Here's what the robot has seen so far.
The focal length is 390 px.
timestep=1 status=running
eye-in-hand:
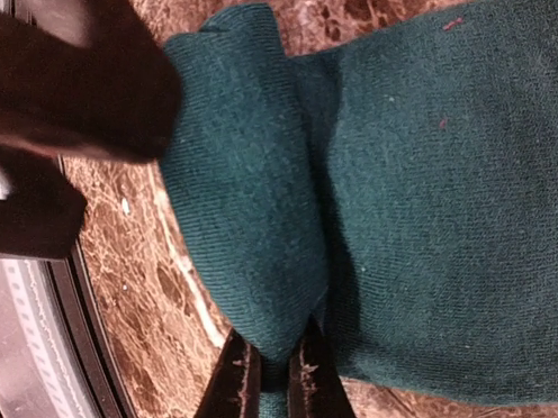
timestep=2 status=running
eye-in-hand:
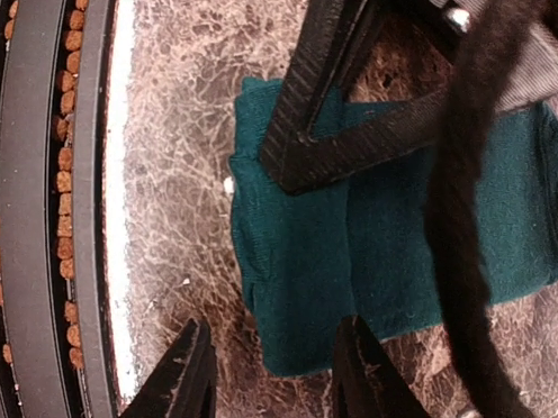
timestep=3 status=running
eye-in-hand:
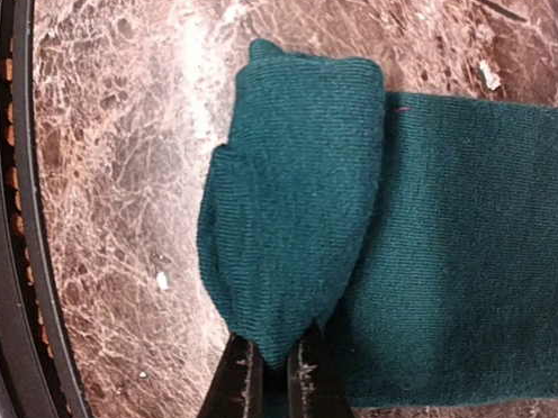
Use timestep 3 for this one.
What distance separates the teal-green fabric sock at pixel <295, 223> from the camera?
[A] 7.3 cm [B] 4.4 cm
A
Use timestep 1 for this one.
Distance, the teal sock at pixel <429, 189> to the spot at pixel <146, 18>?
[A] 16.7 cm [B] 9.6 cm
B
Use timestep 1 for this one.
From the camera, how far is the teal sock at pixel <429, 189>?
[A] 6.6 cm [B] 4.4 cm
A
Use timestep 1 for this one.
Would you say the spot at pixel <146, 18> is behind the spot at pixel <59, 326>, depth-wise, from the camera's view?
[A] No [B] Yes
A
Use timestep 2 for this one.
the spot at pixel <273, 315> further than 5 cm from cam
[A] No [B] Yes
B
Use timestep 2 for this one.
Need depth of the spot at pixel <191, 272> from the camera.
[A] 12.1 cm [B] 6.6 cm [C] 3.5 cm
A
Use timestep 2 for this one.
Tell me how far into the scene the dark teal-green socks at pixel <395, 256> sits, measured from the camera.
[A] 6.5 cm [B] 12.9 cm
B
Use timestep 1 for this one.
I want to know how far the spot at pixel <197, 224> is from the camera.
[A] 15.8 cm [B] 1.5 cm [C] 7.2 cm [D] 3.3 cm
C
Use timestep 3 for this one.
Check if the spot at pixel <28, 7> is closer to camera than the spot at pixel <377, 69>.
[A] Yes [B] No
B
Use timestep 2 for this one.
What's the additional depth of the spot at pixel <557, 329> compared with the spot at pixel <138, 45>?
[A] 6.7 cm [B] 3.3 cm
B
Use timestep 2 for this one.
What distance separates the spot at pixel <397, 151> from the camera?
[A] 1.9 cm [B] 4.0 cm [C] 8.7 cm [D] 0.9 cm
C
